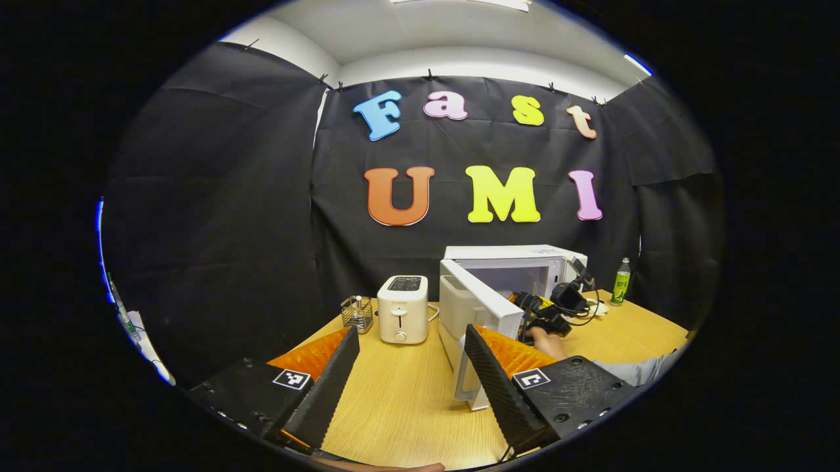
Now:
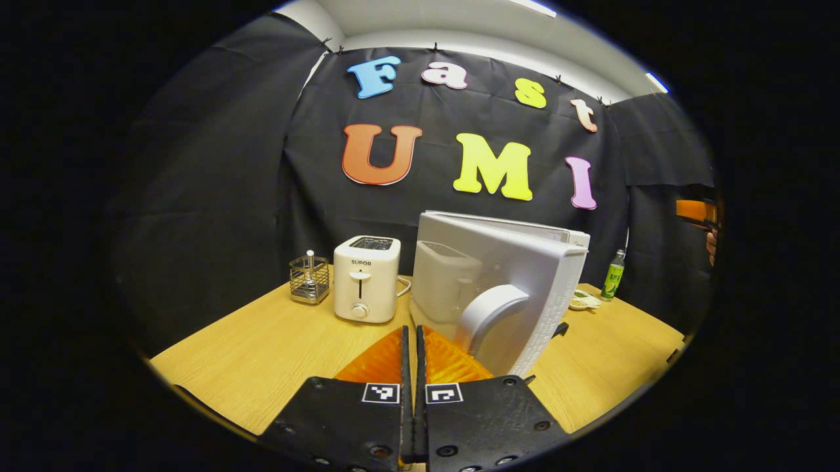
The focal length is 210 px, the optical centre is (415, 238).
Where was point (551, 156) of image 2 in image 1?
[555, 173]
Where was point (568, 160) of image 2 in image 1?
[571, 174]
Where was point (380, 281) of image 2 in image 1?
[415, 314]
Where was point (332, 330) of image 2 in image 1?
[380, 351]
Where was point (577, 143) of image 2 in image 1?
[578, 154]
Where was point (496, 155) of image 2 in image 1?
[503, 182]
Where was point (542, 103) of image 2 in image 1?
[540, 120]
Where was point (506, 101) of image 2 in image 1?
[506, 124]
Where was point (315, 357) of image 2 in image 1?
[371, 372]
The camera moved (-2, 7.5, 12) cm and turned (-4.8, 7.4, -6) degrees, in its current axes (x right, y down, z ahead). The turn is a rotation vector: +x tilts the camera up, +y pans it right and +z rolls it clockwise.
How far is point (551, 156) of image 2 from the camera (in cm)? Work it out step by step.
Match in image 1: (555, 173)
Lens distortion: too large to triangulate
Depth by eye: about 76.7 cm
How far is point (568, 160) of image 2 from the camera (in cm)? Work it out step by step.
Match in image 1: (571, 174)
Lens distortion: too large to triangulate
Depth by eye: about 75.4 cm
